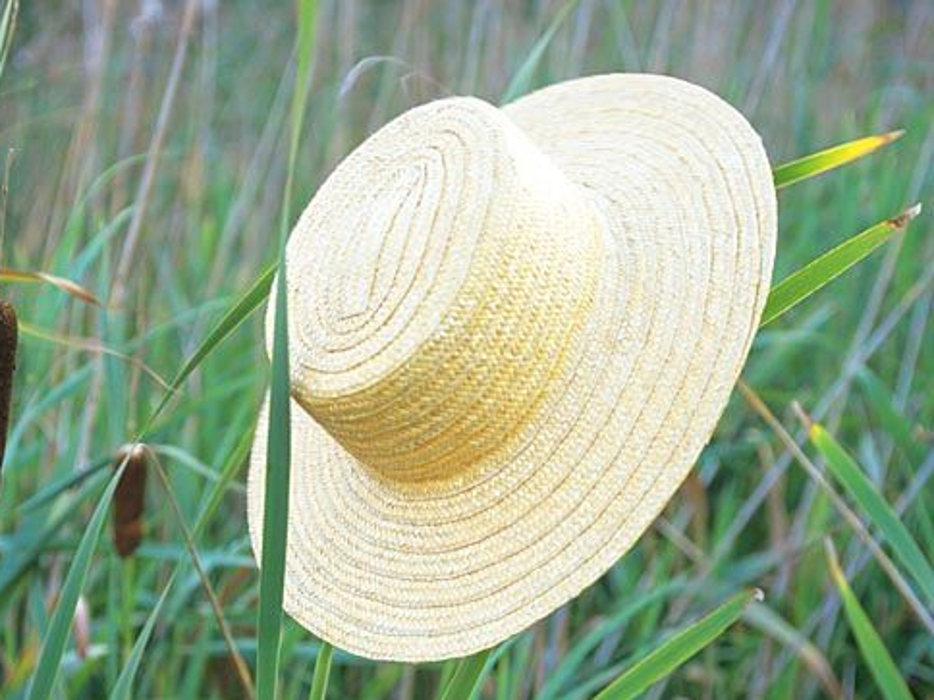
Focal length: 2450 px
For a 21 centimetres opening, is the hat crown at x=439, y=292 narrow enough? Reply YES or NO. YES.
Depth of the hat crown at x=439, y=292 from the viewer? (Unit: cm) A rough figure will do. 126 centimetres.
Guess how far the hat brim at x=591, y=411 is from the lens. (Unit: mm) 1281 millimetres.
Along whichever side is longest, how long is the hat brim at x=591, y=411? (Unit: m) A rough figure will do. 0.34 metres.
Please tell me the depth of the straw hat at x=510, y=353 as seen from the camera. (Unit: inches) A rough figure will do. 50 inches.
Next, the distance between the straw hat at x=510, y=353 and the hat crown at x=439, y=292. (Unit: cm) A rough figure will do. 5 centimetres.
